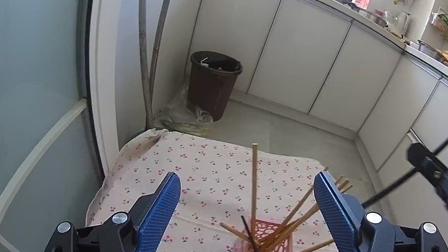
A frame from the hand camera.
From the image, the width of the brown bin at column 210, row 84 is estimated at 217 millimetres.
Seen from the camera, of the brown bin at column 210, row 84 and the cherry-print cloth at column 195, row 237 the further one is the brown bin.
